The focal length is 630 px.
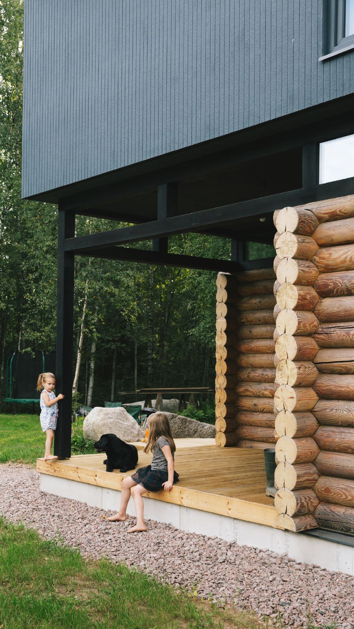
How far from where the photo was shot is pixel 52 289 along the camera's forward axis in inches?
780

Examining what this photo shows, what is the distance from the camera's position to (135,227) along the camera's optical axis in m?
7.50

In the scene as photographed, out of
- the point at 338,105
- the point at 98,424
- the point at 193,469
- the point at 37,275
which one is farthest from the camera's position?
the point at 37,275

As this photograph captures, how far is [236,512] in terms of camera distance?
233 inches

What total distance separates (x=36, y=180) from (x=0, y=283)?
43.0 feet

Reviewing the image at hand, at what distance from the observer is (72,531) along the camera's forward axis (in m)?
6.54

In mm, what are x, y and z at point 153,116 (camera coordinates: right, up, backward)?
(-264, 2239, -7141)

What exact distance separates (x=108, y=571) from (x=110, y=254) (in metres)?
4.58

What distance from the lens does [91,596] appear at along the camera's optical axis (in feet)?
15.4

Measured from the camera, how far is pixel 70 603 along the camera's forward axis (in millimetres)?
4422

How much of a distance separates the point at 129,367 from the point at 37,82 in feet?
68.6

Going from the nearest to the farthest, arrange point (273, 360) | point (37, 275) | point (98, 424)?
point (273, 360) < point (98, 424) < point (37, 275)

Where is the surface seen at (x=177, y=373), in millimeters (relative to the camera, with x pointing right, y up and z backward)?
(44, -2776, -29562)

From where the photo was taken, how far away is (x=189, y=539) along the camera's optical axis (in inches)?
245

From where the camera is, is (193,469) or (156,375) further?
(156,375)

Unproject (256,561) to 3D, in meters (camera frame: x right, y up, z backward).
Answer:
(0.68, -2.11, -5.39)

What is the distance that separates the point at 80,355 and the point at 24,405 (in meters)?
5.06

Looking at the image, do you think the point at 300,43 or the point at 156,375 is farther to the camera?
the point at 156,375

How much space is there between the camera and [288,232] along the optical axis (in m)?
5.52

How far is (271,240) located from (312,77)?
4.67 metres

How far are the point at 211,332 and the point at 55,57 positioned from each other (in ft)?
39.0

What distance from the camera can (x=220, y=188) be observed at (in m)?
8.48

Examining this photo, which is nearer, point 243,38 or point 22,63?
point 243,38
